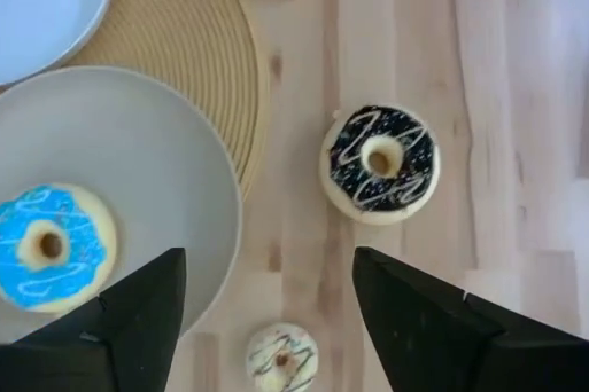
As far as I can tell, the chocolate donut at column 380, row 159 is 26.2 centimetres from the camera.
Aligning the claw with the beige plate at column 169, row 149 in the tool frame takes 6.3 centimetres left and 0.1 centimetres up.
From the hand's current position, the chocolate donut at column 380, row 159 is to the right.
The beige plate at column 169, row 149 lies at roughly 26.3 centimetres from the camera.
